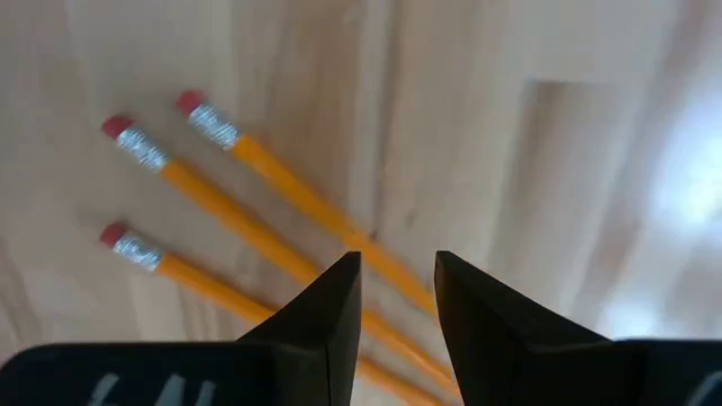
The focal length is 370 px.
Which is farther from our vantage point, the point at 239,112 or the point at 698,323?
the point at 698,323

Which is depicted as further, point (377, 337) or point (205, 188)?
point (377, 337)

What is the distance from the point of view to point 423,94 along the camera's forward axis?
0.12 metres

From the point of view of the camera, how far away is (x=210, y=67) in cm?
10.6

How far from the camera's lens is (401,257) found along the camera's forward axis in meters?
0.14

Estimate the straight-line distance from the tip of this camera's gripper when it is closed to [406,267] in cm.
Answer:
3.3

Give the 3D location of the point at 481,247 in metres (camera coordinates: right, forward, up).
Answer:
(0.045, 0.142, -0.017)

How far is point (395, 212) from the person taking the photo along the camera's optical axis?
13.1 centimetres

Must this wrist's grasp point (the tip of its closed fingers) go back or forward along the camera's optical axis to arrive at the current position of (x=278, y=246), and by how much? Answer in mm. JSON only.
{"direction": "forward", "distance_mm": 20}

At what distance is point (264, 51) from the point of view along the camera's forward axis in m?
0.11

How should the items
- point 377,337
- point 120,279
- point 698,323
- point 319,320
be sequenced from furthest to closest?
point 698,323
point 377,337
point 120,279
point 319,320

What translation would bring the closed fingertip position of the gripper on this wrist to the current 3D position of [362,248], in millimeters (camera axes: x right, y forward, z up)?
(-11, 26, 2)

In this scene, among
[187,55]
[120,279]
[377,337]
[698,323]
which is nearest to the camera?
[187,55]

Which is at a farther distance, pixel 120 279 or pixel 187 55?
pixel 120 279

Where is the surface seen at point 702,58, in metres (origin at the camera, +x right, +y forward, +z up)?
(0.115, 0.124, 0.050)

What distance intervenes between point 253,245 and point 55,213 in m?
0.06

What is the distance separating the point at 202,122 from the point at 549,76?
0.365 ft

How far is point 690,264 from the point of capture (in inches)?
6.28

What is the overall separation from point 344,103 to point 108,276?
0.10m

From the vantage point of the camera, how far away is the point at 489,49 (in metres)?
0.11

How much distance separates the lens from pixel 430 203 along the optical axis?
0.433 feet

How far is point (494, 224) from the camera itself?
0.14 m

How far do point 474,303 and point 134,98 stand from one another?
0.11m

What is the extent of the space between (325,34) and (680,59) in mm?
120

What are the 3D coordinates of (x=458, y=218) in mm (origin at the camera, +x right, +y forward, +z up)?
(35, 136, -5)

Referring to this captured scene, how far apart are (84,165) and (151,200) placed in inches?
0.84

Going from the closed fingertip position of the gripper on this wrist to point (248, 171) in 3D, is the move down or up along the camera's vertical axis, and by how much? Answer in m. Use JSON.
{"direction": "up", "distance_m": 0.029}
